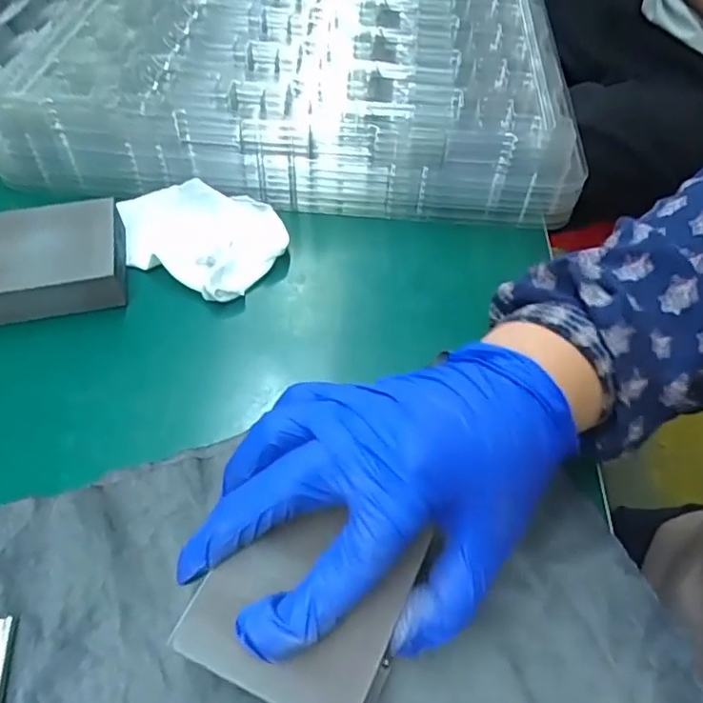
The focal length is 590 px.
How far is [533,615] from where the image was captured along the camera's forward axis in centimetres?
23.8

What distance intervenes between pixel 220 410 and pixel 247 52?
0.28 m

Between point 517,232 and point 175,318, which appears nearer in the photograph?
point 175,318

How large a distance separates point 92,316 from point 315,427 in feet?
0.61

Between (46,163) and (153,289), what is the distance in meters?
0.14

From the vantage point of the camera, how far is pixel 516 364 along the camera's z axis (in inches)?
9.13

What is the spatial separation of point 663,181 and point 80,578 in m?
0.78

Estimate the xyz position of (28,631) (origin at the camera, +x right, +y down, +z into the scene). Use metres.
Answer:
(-0.123, 0.106, 0.222)

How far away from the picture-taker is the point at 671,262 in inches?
10.21

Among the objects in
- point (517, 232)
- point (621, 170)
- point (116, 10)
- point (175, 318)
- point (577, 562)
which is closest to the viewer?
point (577, 562)

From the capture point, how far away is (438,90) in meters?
0.42

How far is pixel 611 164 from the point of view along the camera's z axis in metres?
0.72

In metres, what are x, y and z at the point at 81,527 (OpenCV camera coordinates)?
(-0.111, 0.072, 0.240)

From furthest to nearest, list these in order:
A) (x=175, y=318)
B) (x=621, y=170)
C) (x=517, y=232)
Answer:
(x=621, y=170)
(x=517, y=232)
(x=175, y=318)

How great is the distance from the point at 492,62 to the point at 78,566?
1.398 feet

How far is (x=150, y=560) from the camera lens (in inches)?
9.72

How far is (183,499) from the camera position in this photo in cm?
26.0

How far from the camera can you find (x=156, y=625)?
9.15 inches

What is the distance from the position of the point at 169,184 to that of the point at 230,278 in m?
0.10

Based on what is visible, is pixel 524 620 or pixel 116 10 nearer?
pixel 524 620

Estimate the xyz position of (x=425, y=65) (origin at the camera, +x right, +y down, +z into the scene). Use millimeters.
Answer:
(55, -214, 438)

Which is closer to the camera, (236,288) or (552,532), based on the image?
(552,532)

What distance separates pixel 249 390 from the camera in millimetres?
309
